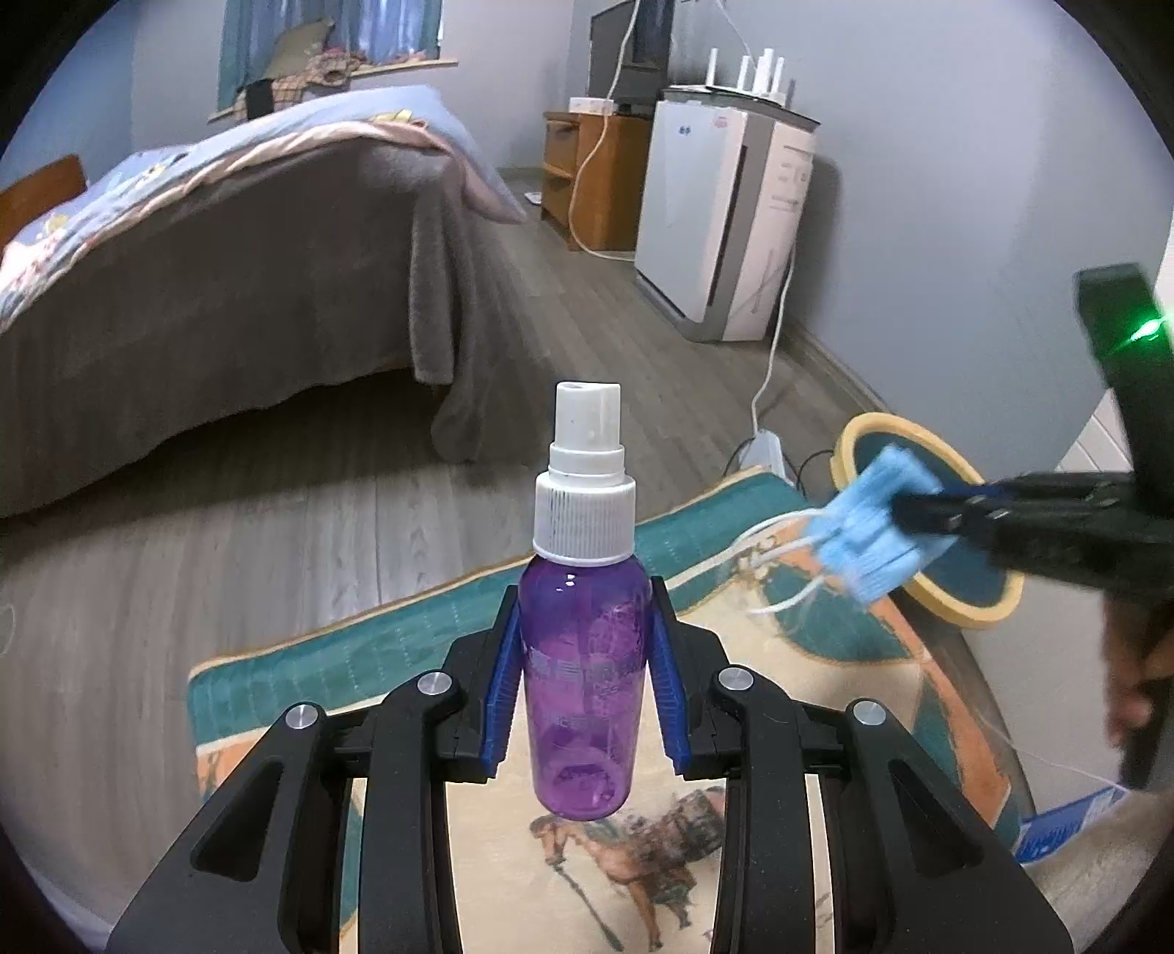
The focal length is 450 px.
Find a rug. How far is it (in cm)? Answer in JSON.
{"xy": [833, 654], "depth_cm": 26.8}
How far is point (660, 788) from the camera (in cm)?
21.4
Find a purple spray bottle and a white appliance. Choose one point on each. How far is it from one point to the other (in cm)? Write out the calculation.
Purple spray bottle: at (585, 594), depth ≈ 9.5 cm
White appliance: at (727, 180), depth ≈ 73.2 cm
Offset in the image plane ≈ 69.4 cm
Depth offset = 73.2 − 9.5 = 63.7 cm
Straight-line distance = √(offset in the image plane² + depth offset²) = √(69.4² + 63.7²) = 94.2 cm
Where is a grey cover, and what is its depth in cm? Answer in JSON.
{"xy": [336, 263], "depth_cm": 45.7}
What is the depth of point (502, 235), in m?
1.49
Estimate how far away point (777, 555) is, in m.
0.31
